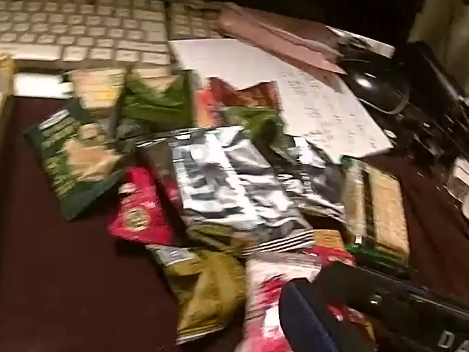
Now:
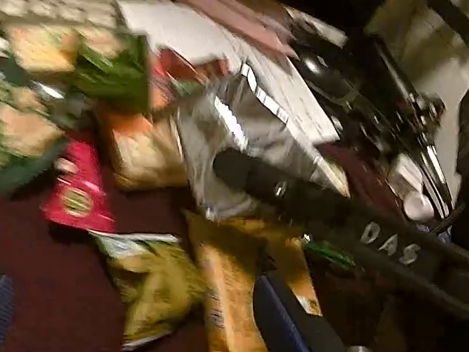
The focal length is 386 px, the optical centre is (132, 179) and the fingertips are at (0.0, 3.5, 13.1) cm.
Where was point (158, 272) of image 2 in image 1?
[205, 273]
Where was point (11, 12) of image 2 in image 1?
[73, 58]
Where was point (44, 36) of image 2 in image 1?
[104, 78]
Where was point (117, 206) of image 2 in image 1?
[173, 220]
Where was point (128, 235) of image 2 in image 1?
[182, 245]
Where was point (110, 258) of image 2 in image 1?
[165, 266]
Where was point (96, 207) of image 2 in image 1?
[154, 223]
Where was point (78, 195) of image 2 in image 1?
[138, 213]
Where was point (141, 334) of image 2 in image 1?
[192, 330]
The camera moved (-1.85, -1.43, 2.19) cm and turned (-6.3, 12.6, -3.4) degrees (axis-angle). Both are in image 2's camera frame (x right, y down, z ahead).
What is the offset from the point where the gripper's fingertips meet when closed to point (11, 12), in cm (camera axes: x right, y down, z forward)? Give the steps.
Match in image 1: (73, 58)
Lens distortion: too large to triangulate
Estimated depth ≈ 27.1 cm
Right of the camera ≈ -9.4 cm
Down from the camera ≈ -13.1 cm
From the fingertips = (right, down, depth) − fingertips = (-9.4, -13.1, 27.1) − (0.0, 3.5, 13.1) = (-9.4, -16.6, 14.0) cm
Between the fingers? no
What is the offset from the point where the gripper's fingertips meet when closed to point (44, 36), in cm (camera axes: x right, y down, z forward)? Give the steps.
Match in image 1: (104, 78)
Lens distortion: too large to triangulate
Estimated depth ≈ 26.3 cm
Right of the camera ≈ -6.4 cm
Down from the camera ≈ -10.4 cm
From the fingertips = (right, down, depth) − fingertips = (-6.4, -10.4, 26.3) − (0.0, 3.5, 13.1) = (-6.4, -13.9, 13.2) cm
Between the fingers? no
